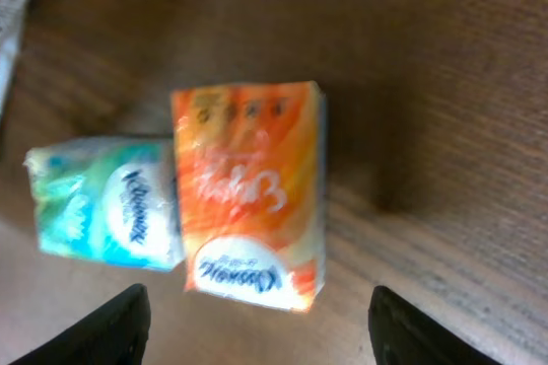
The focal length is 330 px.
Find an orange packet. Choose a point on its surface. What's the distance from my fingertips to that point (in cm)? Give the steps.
Where the fingertips would meet: pixel (257, 302), depth: about 9.5 cm
Orange packet: pixel (251, 128), depth: about 10.3 cm
Ahead = object depth - fingertip depth = 10.3 - 9.5 = 0.8 cm
Right of the fingertips: about -0.2 cm
Down from the fingertips: about -5.1 cm
Distance = sqrt(ahead^2 + right^2 + down^2) = sqrt(0.8^2 + (-0.2)^2 + (-5.1)^2) = 5.2 cm
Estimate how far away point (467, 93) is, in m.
0.106
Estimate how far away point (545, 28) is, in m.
0.096
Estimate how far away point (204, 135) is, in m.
0.110
